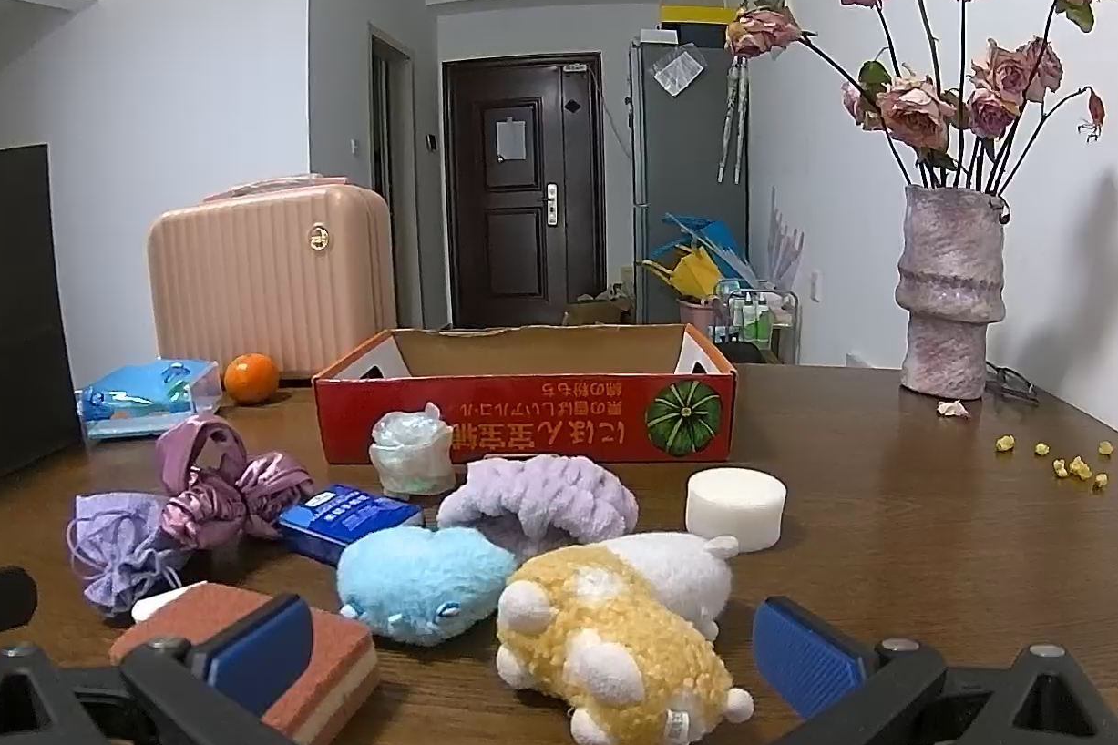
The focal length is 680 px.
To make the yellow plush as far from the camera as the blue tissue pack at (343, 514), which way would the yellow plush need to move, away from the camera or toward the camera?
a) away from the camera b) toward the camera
a)
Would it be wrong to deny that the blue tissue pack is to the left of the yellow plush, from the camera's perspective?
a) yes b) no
a)
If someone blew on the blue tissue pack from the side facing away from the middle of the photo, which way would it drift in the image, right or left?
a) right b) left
a)
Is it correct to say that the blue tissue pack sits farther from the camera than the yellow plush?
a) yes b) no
a)
